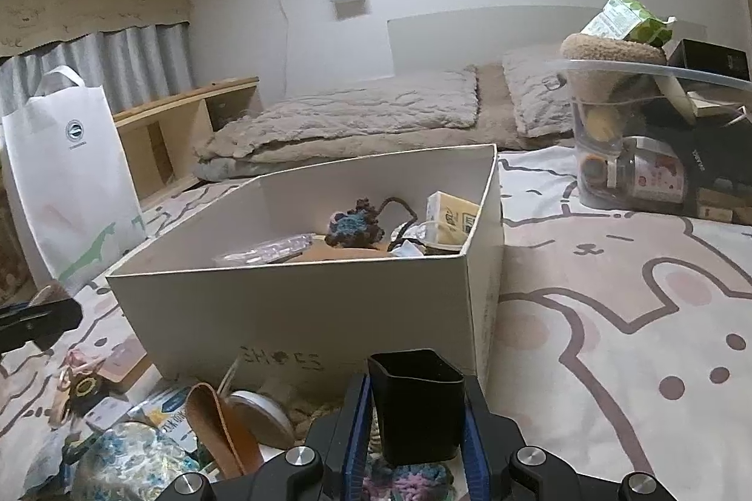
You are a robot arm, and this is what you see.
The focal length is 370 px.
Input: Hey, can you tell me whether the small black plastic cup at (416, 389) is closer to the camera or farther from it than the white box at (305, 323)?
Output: closer
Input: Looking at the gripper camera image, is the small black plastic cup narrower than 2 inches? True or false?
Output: true
